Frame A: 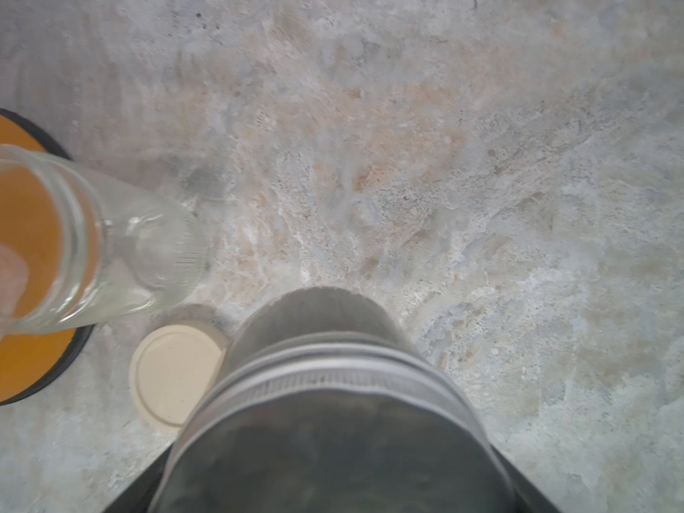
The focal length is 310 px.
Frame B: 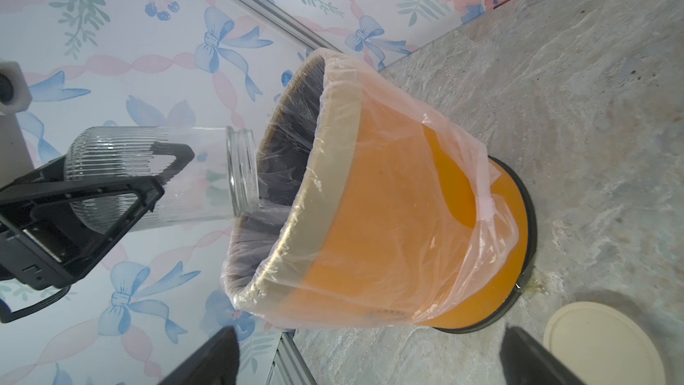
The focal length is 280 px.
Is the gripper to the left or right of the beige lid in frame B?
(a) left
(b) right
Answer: (a)
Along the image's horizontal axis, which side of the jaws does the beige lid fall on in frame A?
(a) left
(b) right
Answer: (a)
